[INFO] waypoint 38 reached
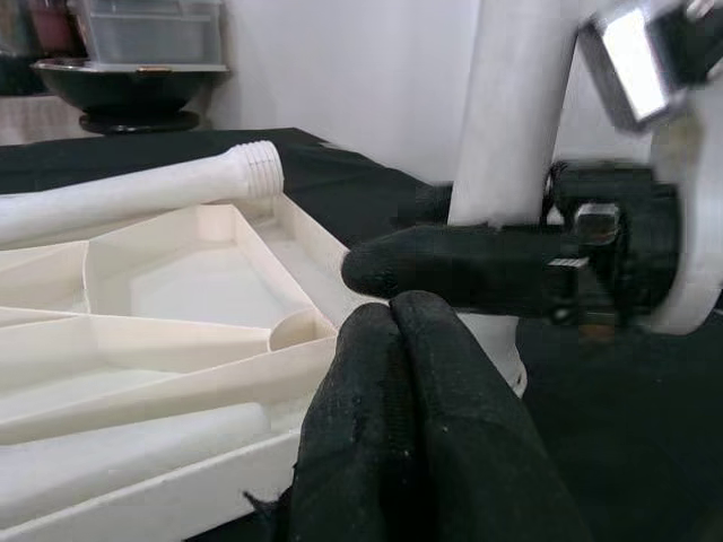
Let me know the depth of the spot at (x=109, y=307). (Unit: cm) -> roughly 28.8 centimetres
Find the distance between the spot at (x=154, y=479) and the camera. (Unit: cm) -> roughly 14.3 centimetres
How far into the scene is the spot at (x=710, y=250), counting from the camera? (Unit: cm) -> roughly 13.4 centimetres
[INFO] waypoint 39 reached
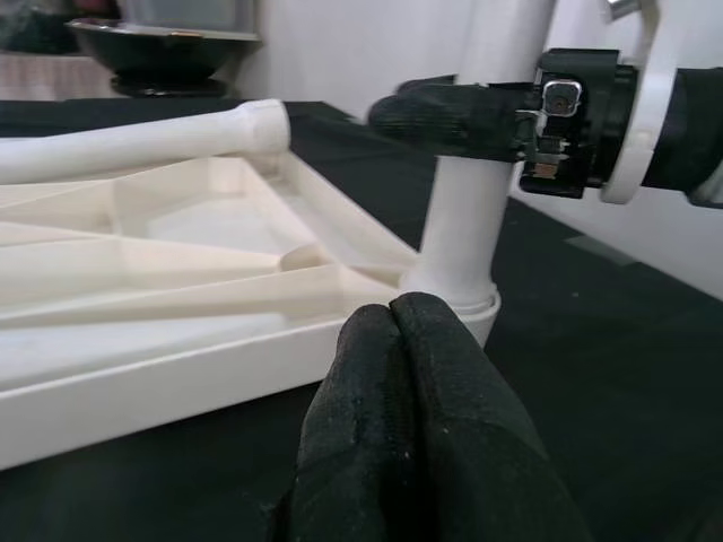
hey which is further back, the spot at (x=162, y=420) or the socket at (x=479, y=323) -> the socket at (x=479, y=323)
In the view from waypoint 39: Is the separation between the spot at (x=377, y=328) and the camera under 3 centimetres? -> nope
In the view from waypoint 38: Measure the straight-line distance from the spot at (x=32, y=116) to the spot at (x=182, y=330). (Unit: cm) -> roughly 118.6 centimetres
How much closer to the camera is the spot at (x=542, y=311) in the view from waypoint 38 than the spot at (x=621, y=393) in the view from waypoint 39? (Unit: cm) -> 11.3 centimetres
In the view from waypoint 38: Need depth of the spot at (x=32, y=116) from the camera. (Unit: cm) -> roughly 108.3 centimetres
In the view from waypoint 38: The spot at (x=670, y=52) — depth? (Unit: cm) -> roughly 12.7 centimetres
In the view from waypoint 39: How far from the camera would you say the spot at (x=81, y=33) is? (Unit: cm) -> roughly 92.2 centimetres
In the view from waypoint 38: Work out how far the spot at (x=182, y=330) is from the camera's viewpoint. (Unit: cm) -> roughly 22.0 centimetres
